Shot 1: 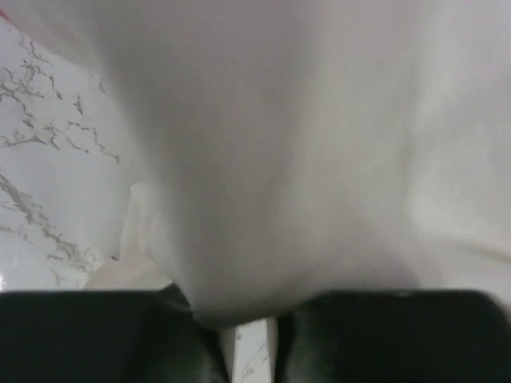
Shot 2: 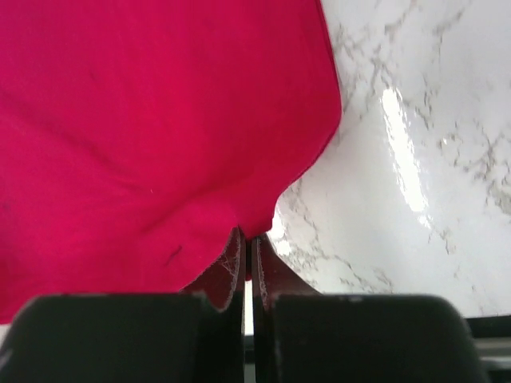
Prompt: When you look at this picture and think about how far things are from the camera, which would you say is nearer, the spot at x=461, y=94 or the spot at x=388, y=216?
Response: The spot at x=461, y=94.

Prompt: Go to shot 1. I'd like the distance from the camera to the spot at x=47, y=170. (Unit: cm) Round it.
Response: About 16 cm.

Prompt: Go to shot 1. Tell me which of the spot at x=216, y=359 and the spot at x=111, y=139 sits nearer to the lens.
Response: The spot at x=216, y=359.

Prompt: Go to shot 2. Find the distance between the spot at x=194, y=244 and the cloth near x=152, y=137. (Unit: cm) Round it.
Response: About 10 cm.

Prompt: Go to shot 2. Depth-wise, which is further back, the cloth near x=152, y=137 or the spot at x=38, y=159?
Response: The spot at x=38, y=159.

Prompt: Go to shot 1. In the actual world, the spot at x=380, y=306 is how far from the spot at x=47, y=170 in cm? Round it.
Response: About 18 cm.

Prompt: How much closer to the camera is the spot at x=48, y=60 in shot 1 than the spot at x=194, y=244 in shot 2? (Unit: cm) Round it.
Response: 11 cm.

